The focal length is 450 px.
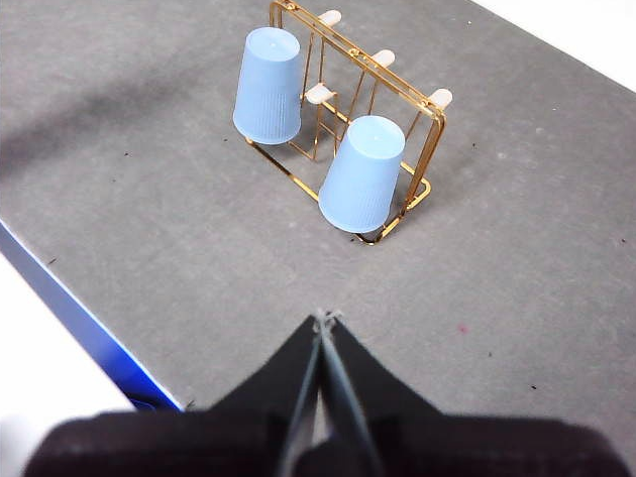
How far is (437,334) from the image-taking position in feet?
1.61

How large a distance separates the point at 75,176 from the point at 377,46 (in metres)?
0.47

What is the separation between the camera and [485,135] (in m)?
0.63

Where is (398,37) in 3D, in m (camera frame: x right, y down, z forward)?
(0.127, -0.318, 0.719)

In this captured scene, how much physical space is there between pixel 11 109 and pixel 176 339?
37.8 cm

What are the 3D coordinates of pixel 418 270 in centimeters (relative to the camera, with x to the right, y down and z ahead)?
(11.6, 3.7, 52.5)

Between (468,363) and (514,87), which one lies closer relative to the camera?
(468,363)

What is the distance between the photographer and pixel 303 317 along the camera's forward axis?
0.49 m

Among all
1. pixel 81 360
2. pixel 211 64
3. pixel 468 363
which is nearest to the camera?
pixel 81 360

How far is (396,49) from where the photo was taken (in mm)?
705

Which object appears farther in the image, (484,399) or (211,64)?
(211,64)

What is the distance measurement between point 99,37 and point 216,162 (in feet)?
0.92

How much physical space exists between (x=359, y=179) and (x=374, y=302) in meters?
0.15

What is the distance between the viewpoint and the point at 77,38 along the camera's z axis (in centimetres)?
65.1

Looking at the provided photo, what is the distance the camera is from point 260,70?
0.45 meters

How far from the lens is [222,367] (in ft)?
1.49

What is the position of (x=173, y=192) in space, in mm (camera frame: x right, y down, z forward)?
(-172, -55, 545)

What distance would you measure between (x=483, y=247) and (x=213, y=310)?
32.2cm

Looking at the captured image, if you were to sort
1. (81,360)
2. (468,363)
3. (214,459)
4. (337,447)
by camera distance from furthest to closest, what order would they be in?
(468,363) > (81,360) > (337,447) > (214,459)

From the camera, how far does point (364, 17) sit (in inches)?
28.95

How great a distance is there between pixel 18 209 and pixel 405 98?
43.7cm

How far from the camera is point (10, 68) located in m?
0.61

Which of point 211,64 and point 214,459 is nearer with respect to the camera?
point 214,459
